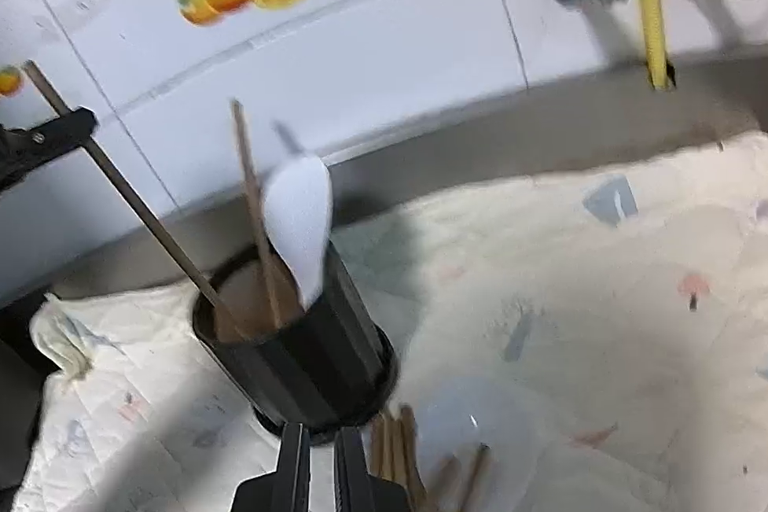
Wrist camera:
(1) So how far away from us is the quilted cloth at (x=666, y=347) in this picture?
A: 0.254 m
B: 0.141 m
C: 0.078 m
D: 0.043 m
Solution: A
(2) If you measured straight from the white spoon at (x=299, y=190) to the quilted cloth at (x=666, y=347) with a ruler, what would you get?
A: 1.069 m
B: 0.265 m
C: 2.146 m
D: 0.532 m
Solution: B
